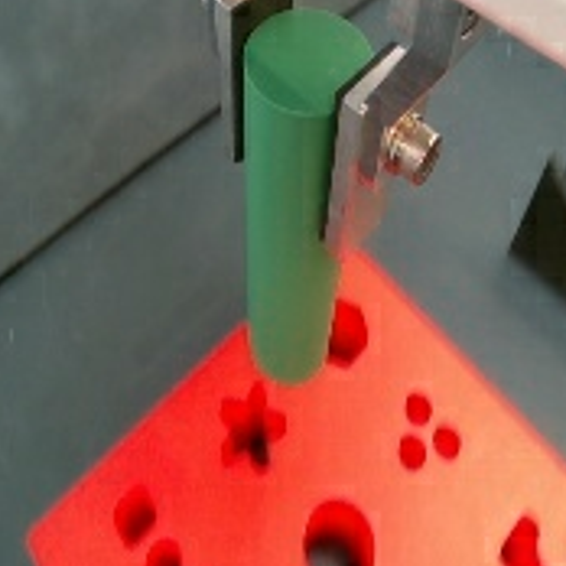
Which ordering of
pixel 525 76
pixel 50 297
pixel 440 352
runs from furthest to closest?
pixel 525 76 > pixel 50 297 > pixel 440 352

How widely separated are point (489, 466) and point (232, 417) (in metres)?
0.140

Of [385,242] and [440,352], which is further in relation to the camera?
[385,242]

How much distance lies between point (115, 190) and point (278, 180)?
32.4 cm

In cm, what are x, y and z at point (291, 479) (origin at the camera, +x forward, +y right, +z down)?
(26.7, 0.4, 7.7)

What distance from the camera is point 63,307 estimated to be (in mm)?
369

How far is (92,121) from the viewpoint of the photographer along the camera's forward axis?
1.316 ft

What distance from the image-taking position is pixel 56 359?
0.350 metres

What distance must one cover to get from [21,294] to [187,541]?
21.2 cm

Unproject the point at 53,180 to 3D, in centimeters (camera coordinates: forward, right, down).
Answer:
(38.8, -17.8, -6.0)

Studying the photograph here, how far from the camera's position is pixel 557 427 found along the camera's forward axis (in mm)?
336

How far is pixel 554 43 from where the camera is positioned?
0.222ft

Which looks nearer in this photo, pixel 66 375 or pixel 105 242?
pixel 66 375

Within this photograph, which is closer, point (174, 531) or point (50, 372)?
point (174, 531)

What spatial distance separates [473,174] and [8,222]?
374 millimetres

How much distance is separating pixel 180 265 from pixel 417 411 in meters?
0.193

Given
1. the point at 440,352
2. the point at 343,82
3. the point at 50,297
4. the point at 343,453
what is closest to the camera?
the point at 343,82

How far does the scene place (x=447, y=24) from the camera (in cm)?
9.9

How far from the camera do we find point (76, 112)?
394mm

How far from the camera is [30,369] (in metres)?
0.347

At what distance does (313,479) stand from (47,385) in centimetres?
19.3

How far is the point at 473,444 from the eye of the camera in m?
0.277

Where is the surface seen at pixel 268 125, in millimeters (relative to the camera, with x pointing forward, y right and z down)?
(122, -4, -28)
